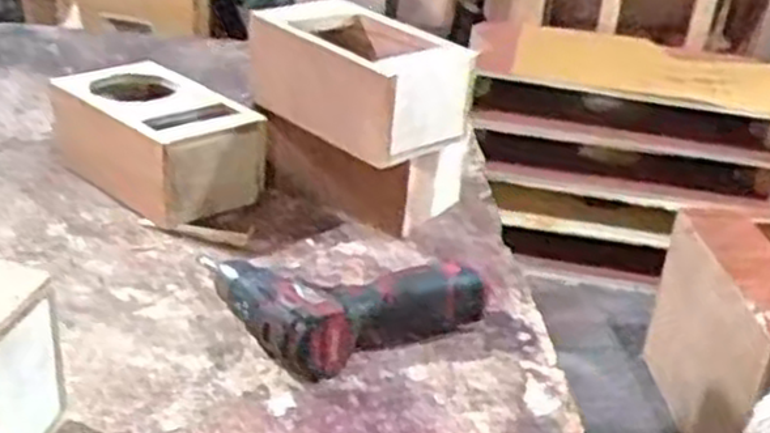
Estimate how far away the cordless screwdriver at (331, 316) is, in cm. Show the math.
Edge pixels: (217, 294), (487, 300)
Actual span across the view: about 23.1 cm
Span in the image = sqrt((487 - 217)^2 + (300 - 294)^2) = 270 px
Focal length: about 960 px
Distance from the camera = focal length * actual span / span in the image = 960 * 23.1 / 270 = 82.1 cm
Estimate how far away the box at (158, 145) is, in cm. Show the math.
Edge pixels: (49, 89), (263, 192)
Actual span across the view: about 24.3 cm
Span in the image = sqrt((263 - 49)^2 + (192 - 89)^2) = 237 px
Distance from the camera = focal length * actual span / span in the image = 960 * 24.3 / 237 = 98.4 cm
